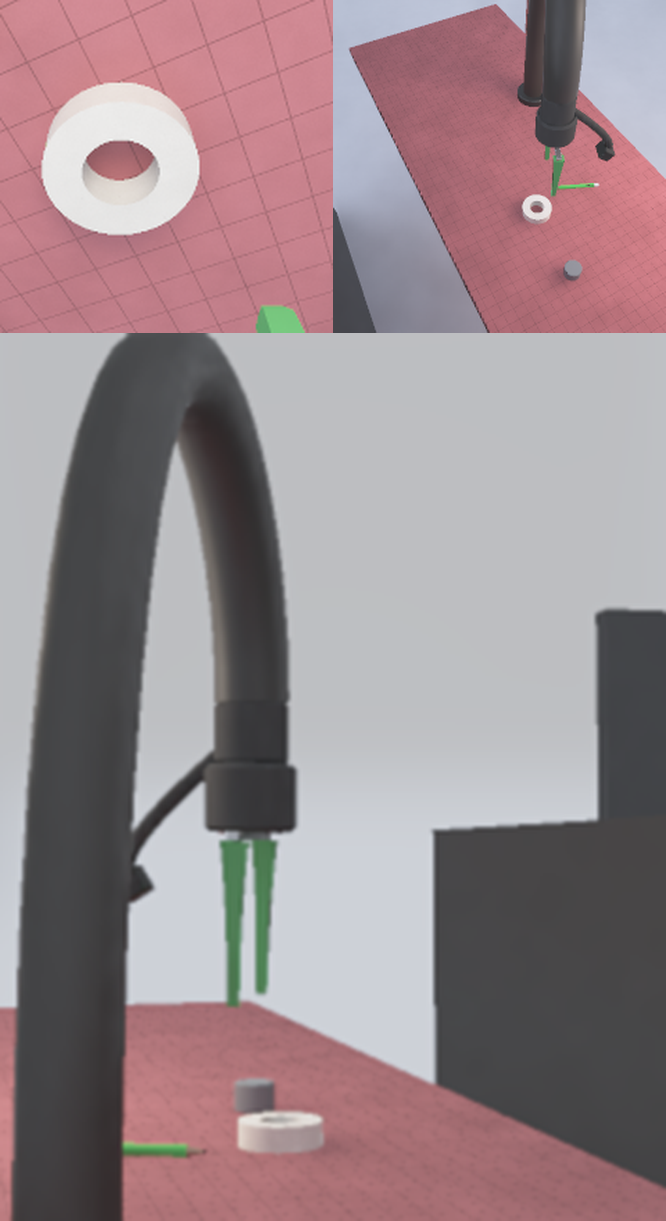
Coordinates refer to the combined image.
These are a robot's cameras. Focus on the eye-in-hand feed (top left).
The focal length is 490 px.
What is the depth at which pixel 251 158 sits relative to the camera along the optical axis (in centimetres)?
22.4

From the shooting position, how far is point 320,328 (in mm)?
291

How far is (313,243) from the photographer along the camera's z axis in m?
0.255

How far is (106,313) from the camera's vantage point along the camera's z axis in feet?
0.882

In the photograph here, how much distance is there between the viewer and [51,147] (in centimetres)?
18.8

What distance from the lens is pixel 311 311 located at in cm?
28.2
